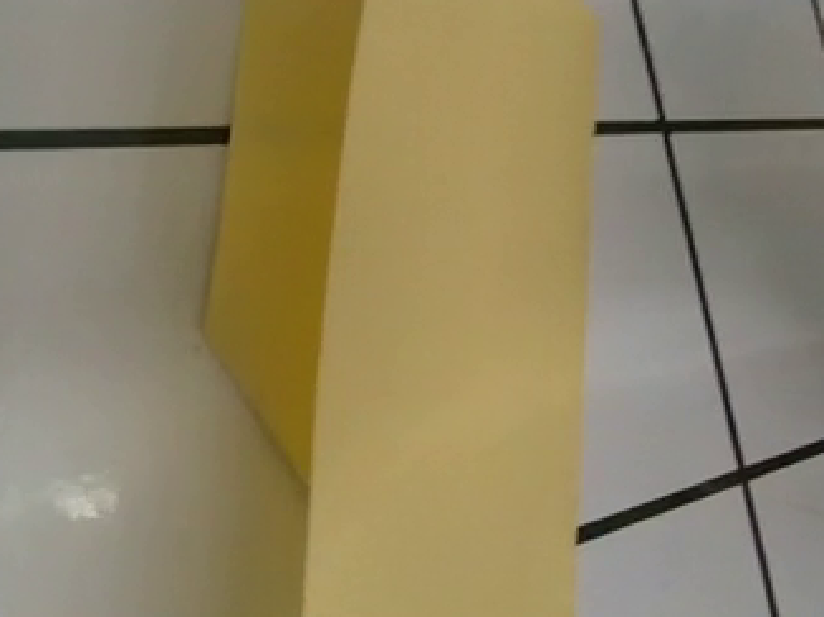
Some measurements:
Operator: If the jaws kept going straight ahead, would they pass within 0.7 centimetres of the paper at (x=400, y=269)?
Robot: no
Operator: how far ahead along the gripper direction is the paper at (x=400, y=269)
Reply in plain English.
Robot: Ignoring sideways offset, the paper at (x=400, y=269) is ahead of the fingertips along the approach axis by 8.8 centimetres.
